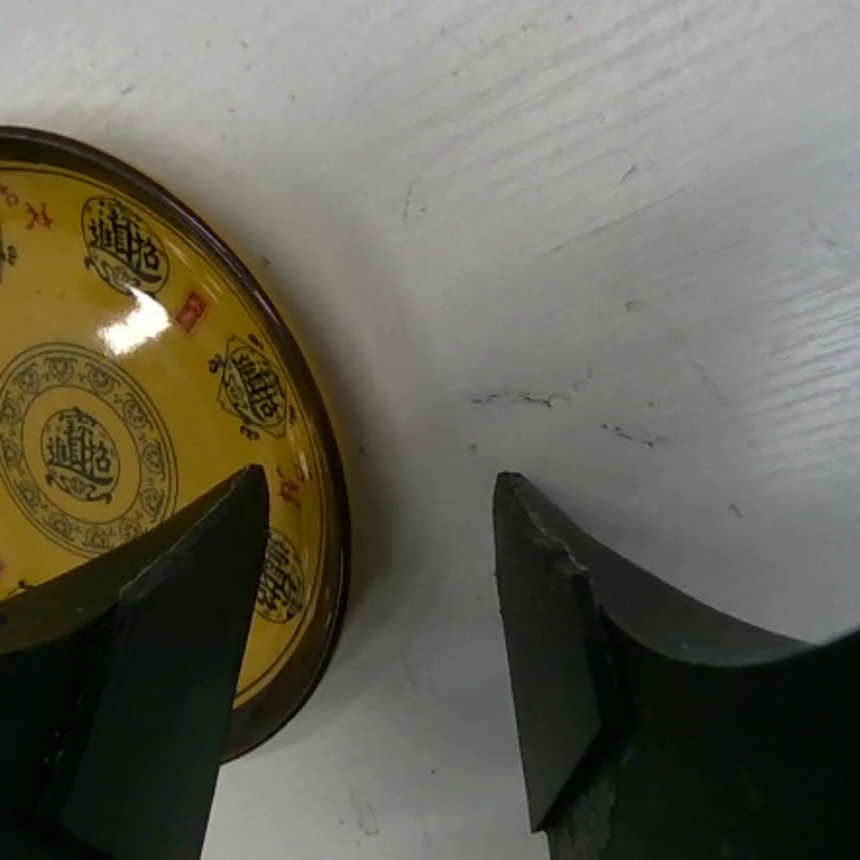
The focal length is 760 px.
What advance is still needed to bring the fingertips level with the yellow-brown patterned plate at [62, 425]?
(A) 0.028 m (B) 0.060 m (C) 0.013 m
A
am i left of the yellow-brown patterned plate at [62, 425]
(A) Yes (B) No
B
